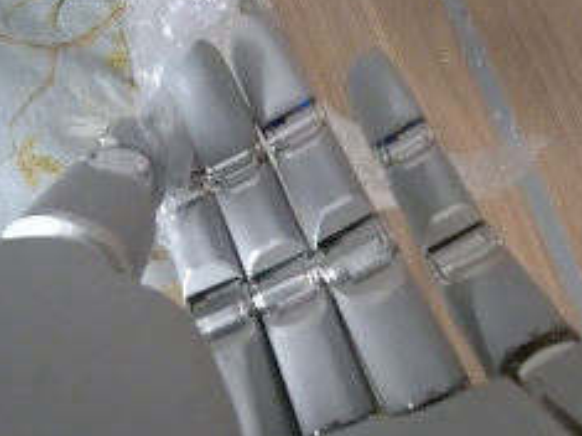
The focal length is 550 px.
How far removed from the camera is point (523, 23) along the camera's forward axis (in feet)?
1.217

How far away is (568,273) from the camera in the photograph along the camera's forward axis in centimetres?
38.5

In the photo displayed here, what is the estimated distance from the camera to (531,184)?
397 millimetres

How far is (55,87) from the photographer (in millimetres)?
583

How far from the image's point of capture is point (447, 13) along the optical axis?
433mm

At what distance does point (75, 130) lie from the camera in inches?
22.22

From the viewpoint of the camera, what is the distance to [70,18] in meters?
0.635

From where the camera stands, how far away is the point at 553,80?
361mm

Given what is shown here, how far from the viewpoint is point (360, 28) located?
545mm
